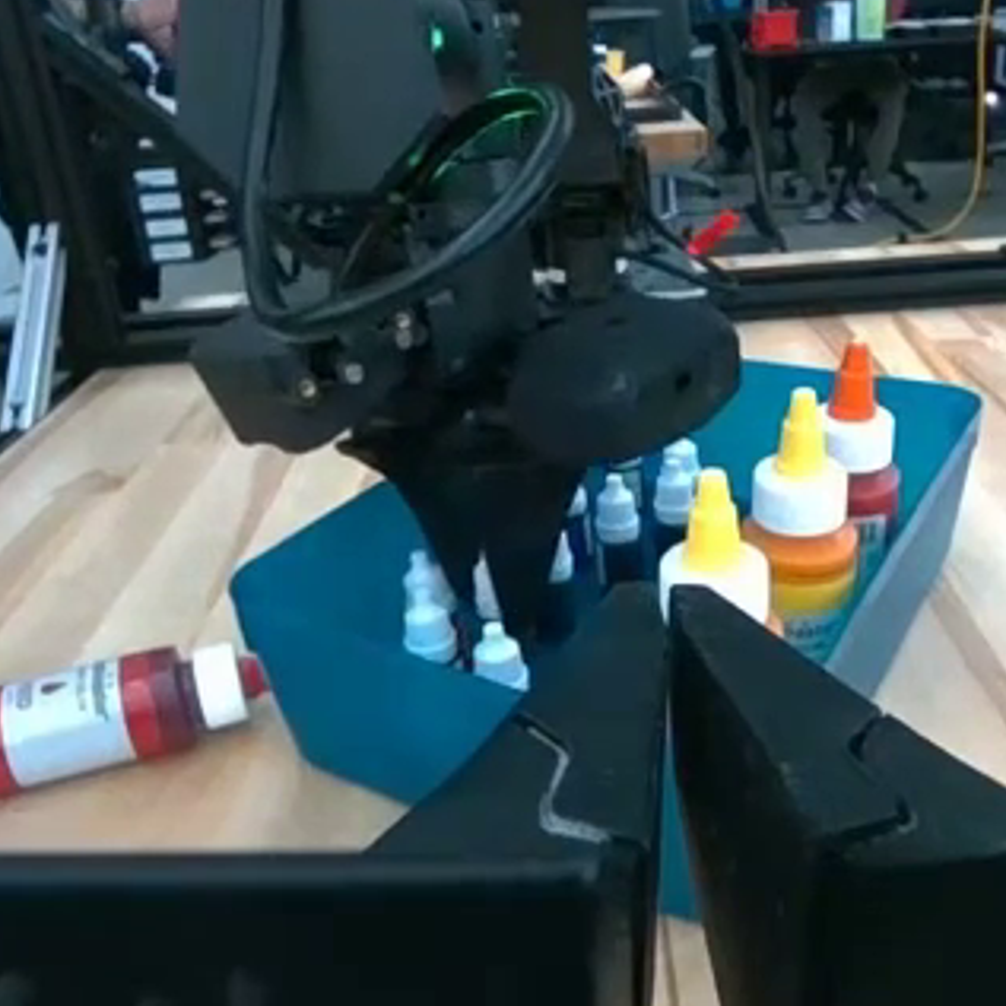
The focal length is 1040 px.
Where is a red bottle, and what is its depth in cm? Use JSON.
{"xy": [125, 709], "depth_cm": 32.9}
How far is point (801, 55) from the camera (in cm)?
333.1
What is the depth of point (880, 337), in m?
0.680
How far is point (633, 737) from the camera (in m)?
0.072
